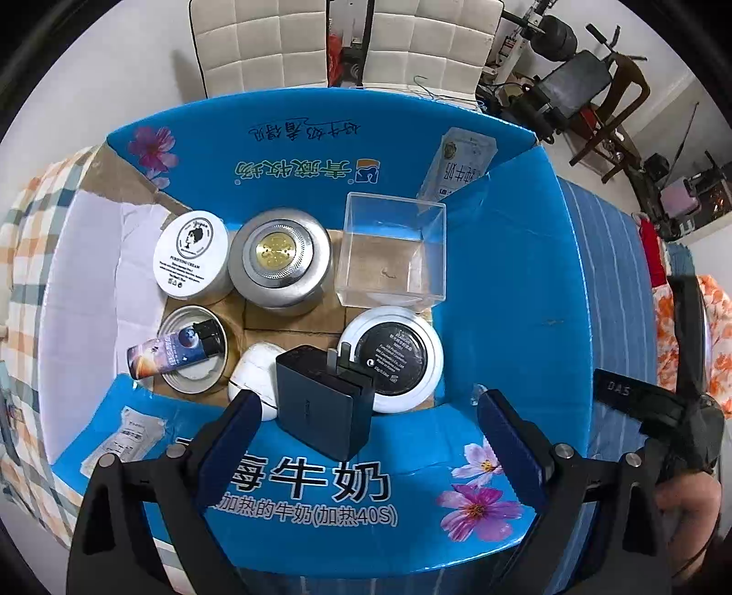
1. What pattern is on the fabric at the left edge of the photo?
It has a checked pattern in orange, white and blue-green tones.
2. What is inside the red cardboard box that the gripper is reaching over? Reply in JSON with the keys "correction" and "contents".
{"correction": "The cardboard box is blue, not red.", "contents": ["round containers", "a clear plastic box", "a dark plug-in charger", "a white rounded object", "a small cylinder with a colourful label"]}
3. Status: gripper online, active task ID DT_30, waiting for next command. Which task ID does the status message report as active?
DT_30
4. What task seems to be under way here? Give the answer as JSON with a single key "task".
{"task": "picking up or placing small items in an open cardboard box with a gripper"}
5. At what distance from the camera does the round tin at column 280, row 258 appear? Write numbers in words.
seventeen centimetres
